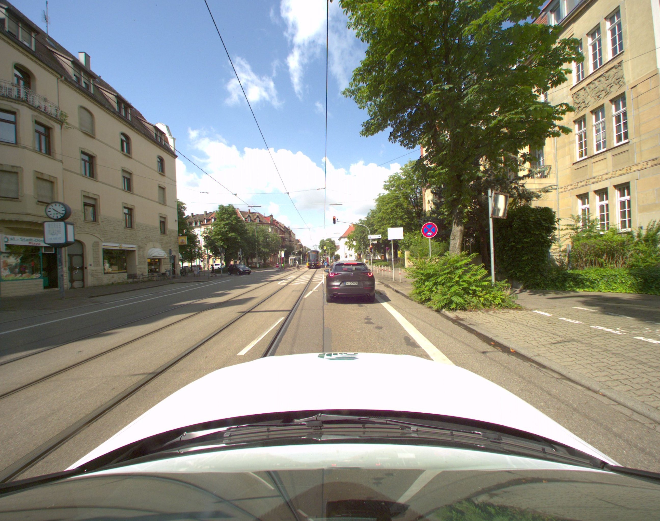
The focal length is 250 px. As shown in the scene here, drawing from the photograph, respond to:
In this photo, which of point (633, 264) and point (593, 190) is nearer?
point (633, 264)

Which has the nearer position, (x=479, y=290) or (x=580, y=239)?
(x=479, y=290)

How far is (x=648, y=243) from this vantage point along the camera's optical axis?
1030 centimetres

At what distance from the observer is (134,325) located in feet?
21.1

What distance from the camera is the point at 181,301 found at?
10.8m

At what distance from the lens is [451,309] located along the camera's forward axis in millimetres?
7058

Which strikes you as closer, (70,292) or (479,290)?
(479,290)

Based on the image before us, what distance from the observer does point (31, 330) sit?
268 inches

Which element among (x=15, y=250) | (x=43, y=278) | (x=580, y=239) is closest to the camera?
(x=580, y=239)

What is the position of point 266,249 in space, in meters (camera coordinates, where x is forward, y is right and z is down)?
(66.08, -18.31, -2.58)

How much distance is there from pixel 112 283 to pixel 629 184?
112ft

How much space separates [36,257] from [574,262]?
31.4 m

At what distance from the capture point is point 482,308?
22.6 ft

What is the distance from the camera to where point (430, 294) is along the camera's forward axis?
8182 millimetres

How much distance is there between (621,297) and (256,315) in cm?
1064

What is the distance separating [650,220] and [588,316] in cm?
961

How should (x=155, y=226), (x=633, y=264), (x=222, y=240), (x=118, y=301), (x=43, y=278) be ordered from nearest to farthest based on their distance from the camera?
(x=633, y=264) < (x=118, y=301) < (x=43, y=278) < (x=155, y=226) < (x=222, y=240)

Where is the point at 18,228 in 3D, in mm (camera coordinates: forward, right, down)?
(14373, -18371, -1784)

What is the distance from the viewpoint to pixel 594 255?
11.4 meters

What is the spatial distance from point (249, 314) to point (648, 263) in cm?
1606

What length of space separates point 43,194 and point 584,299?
2702 cm

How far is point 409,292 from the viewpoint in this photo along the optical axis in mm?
10536

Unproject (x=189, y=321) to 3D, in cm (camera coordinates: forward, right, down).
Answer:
(680, -400, 169)
